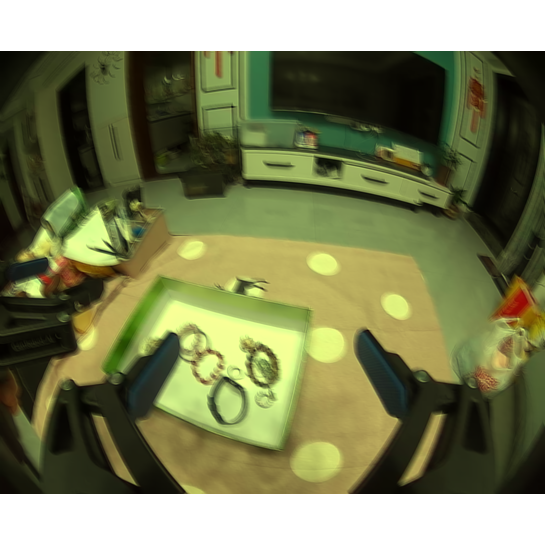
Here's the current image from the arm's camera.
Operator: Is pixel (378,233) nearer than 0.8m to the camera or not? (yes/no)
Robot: no
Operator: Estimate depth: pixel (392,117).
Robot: 1.25m
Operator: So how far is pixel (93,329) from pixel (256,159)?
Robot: 1.65m
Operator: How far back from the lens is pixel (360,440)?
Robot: 0.22m
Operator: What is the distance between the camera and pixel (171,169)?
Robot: 2.37m
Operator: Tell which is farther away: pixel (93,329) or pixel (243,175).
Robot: pixel (243,175)
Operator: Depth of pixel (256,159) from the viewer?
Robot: 1.56m
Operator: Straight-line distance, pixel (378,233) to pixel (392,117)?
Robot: 1.15m
